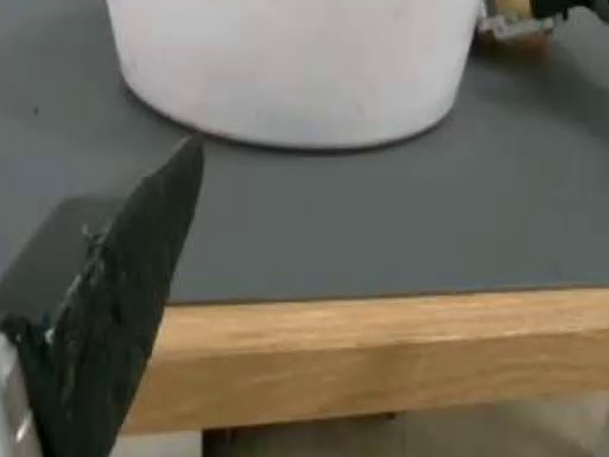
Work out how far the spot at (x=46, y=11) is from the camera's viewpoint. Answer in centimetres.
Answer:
43.0 centimetres
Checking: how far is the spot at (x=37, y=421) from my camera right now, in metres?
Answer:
0.086 metres
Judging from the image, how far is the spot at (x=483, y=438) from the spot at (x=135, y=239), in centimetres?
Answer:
125.0 centimetres
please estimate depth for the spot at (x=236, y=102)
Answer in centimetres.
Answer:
28.4 centimetres
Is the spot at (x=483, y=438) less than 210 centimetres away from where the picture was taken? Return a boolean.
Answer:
true
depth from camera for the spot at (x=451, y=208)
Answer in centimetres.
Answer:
27.3 centimetres
